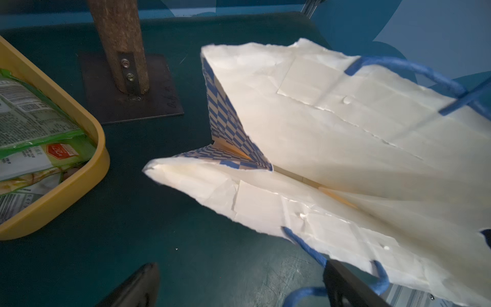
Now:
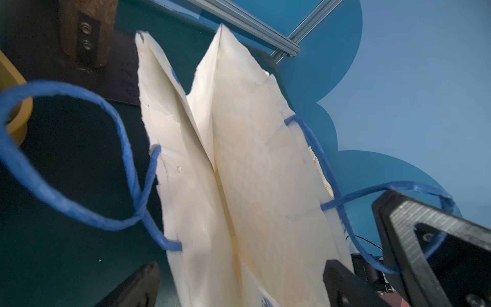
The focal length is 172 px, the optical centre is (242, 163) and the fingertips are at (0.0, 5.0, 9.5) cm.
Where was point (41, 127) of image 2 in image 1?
[117, 152]
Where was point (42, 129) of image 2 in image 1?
[118, 153]
